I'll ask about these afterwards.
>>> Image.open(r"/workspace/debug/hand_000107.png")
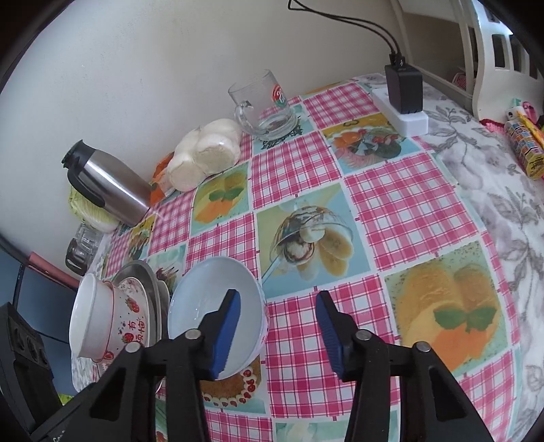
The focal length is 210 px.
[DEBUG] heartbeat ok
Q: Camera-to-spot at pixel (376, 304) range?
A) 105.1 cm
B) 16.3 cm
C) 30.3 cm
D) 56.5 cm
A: B
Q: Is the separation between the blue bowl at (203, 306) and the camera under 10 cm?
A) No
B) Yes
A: A
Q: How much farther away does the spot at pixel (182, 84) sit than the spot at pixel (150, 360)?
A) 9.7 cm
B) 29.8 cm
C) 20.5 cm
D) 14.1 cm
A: B
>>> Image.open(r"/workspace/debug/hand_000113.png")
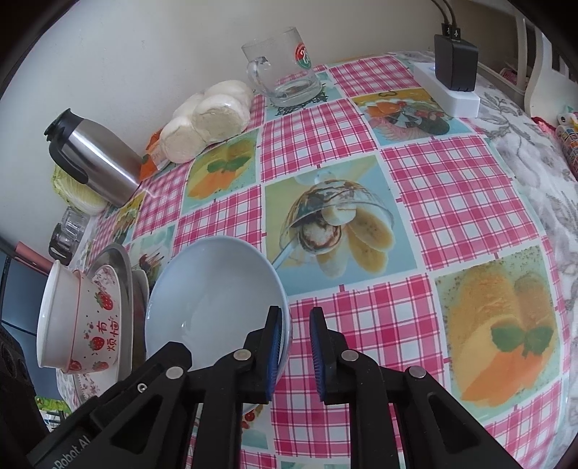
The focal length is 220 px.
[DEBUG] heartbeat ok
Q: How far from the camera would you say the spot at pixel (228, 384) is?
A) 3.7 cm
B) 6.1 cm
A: B
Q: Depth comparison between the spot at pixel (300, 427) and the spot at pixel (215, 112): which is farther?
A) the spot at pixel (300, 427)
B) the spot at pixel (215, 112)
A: B
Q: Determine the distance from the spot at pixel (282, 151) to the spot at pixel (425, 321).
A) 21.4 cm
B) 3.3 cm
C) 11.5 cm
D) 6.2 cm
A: A
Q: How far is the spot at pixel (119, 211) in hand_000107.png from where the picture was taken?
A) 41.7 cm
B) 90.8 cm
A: A
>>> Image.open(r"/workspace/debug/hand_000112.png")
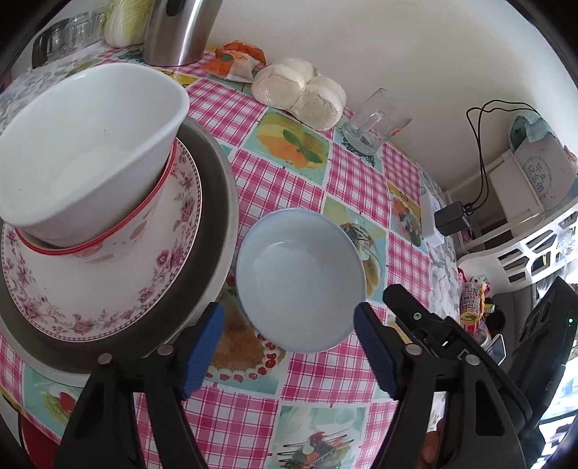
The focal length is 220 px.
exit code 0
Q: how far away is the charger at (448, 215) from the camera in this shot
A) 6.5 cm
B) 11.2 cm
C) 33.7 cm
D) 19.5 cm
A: C
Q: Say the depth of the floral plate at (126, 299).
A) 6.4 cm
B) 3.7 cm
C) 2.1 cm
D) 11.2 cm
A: D
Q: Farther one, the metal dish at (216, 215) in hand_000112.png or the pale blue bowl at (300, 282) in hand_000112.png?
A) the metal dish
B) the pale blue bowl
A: B
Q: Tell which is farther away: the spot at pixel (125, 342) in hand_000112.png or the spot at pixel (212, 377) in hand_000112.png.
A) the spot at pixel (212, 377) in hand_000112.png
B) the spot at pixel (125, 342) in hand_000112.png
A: A
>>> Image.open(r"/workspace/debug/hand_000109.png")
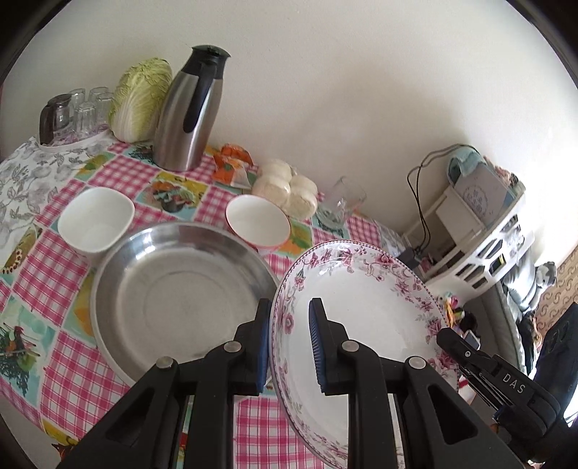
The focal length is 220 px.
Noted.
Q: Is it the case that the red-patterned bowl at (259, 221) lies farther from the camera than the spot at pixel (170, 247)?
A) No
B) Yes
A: B
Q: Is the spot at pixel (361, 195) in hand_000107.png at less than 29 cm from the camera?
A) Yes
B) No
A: A
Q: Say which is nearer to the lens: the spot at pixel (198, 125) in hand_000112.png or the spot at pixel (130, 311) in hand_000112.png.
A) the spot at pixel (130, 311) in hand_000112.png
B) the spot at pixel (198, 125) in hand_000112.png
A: A
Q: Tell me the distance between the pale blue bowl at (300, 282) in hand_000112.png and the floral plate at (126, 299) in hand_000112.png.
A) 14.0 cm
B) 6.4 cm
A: A
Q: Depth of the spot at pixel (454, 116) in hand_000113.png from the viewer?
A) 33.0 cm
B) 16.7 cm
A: B
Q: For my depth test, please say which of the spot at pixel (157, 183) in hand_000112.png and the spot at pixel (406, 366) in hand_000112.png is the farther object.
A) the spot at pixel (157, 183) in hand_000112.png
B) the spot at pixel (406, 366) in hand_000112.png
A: A
